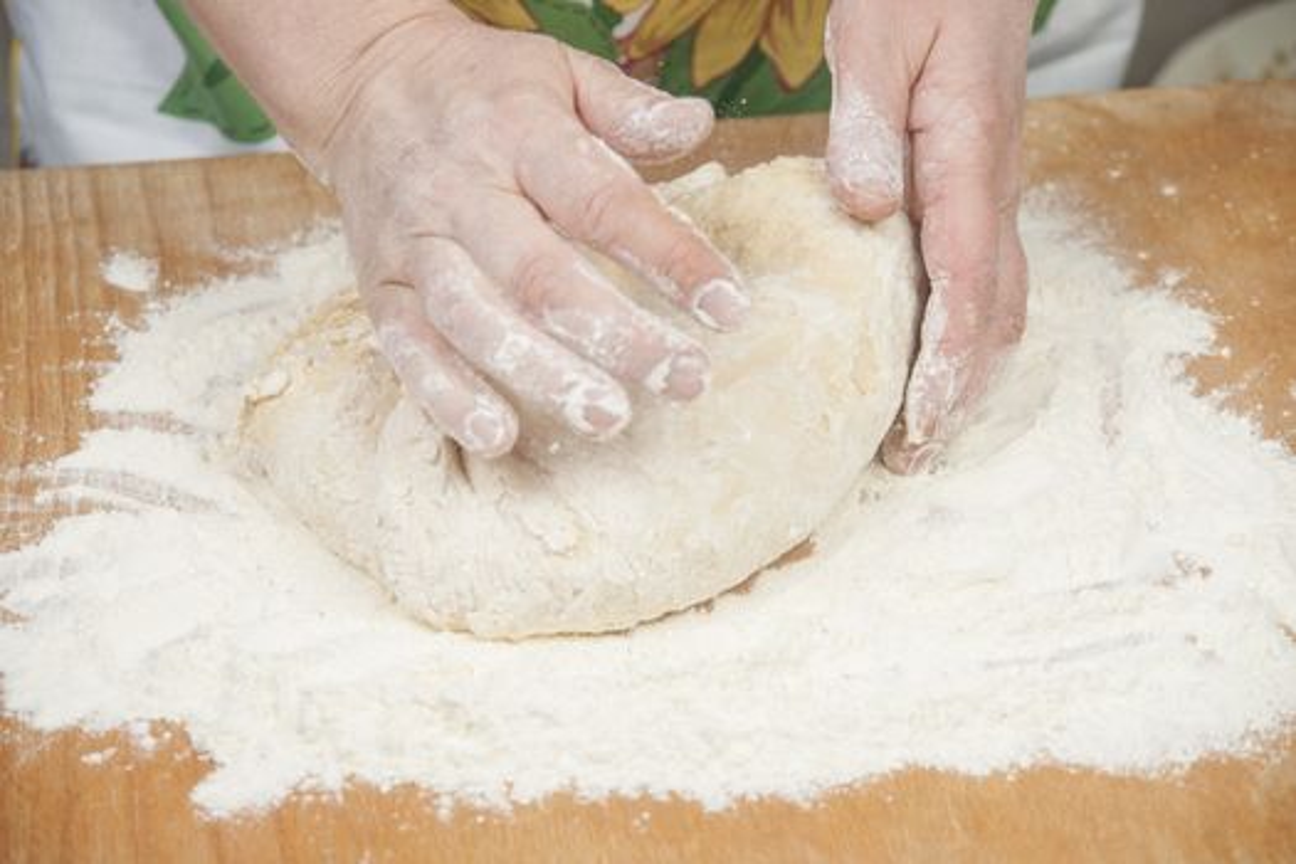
Q: How far into the scene is pixel (124,191), counting from the camera in mm? Just the number.
A: 1135
Q: Could you estimate how far the dough is from the camera in mm? Just the number.
A: 890
Q: what is distance of pixel (146,448) to the camera
In mm, please. Just the number.
A: 991
Q: Distance of pixel (25,193) from the lens in mm? Just the number.
A: 1131
